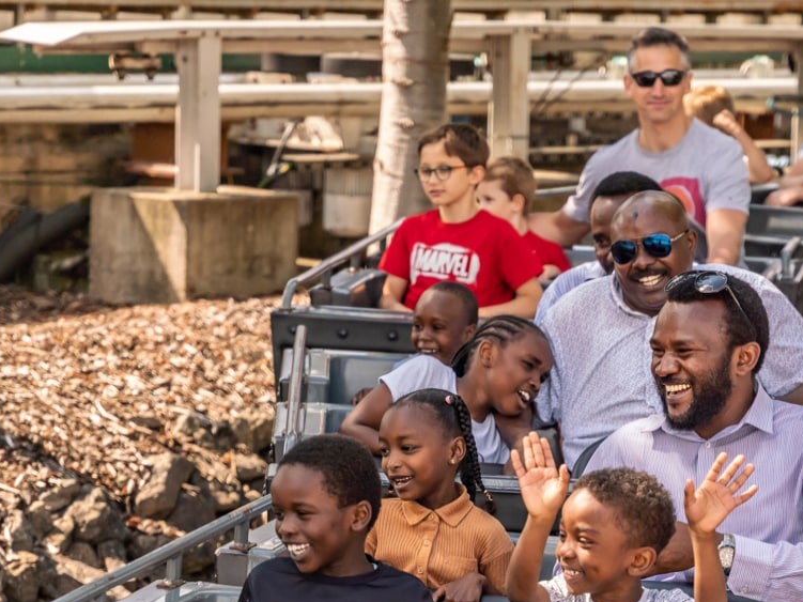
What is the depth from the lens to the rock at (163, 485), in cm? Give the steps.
Edge pixels: (174, 453), (147, 517)
Physical span across the line of sight ~ 26.6 cm
Span in the image = sqrt((174 - 147)**2 + (517 - 453)**2) = 69 px
Focal length ~ 2300 px
Depth = focal length * physical span / span in the image = 2300 * 26.6 / 69 = 886.7 cm
